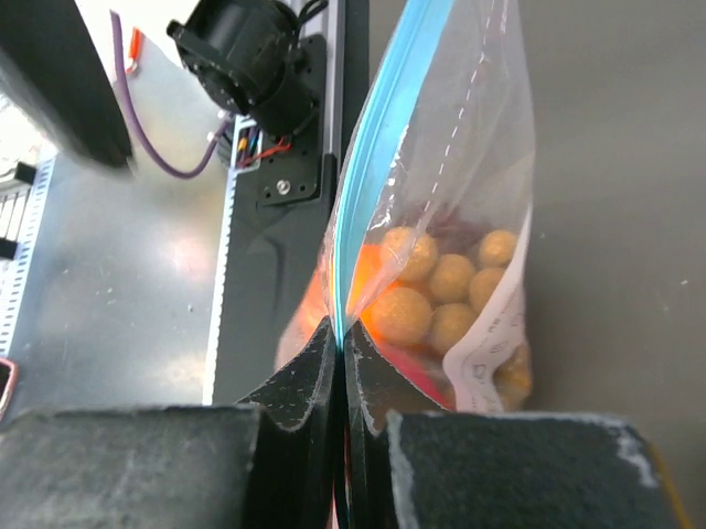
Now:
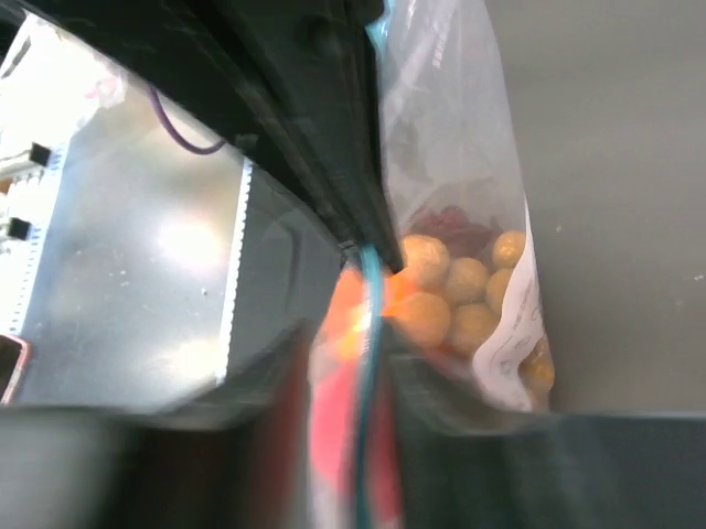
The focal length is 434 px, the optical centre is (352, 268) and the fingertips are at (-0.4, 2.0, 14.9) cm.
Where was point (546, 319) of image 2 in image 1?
[529, 326]
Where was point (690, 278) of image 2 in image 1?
[676, 283]
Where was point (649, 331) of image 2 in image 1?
[635, 337]
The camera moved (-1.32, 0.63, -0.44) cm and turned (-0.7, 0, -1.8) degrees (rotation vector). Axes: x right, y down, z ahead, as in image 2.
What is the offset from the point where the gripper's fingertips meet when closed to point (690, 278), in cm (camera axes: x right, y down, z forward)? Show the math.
Match in image 1: (676, 283)
Lens distortion: small
With the camera's turn undone = (676, 283) rotated by (0.7, 0, 1.8) degrees = (675, 288)
Disparity in x = 675 - 690 = -15 px
Pixels from centre = 675 - 352 = 323 px
Depth = (focal length * move right - pixels from centre * move ahead) / disparity = (434 * (-1.32) - 323 * (-0.44)) / (-15) = (-572.88 - (-142.12)) / (-15) = -430.76 / (-15) = 28.7 cm
Right of the camera ≈ 22.7 cm
Down from the camera ≈ 0.7 cm
From the fingertips = (right, down, depth) - fingertips = (22.7, 0.7, 28.7) - (-0.4, 2.0, 14.9) = (23.1, -1.3, 13.8) cm
Between the fingers? no
